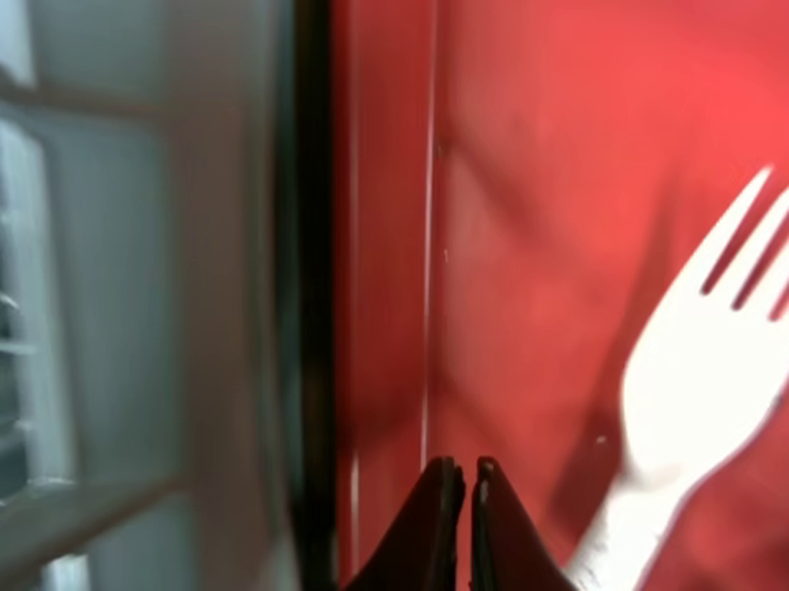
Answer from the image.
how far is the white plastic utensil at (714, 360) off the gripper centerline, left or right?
Should be 2 in right.
